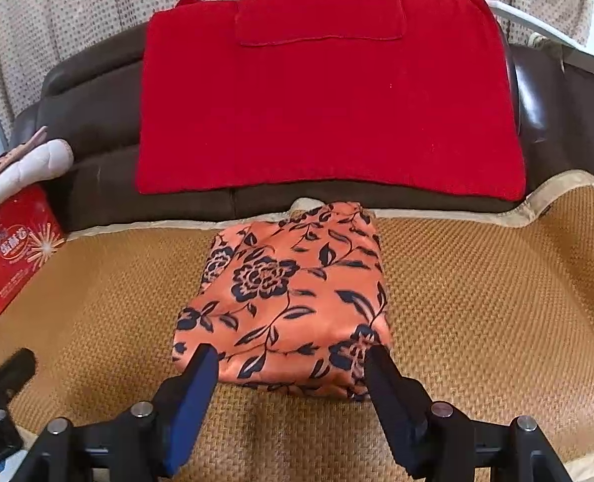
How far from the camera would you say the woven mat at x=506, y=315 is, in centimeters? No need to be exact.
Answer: 35 centimeters or so.
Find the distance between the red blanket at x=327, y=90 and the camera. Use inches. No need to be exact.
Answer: Close to 22 inches.
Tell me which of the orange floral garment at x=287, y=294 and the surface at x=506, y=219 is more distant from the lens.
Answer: The surface at x=506, y=219 is further.
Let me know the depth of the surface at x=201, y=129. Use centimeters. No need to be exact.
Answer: Estimated at 60 centimeters.
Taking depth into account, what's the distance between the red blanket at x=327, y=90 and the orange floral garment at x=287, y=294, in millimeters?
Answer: It comes to 445 millimeters.
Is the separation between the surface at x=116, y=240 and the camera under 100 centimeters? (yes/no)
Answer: yes
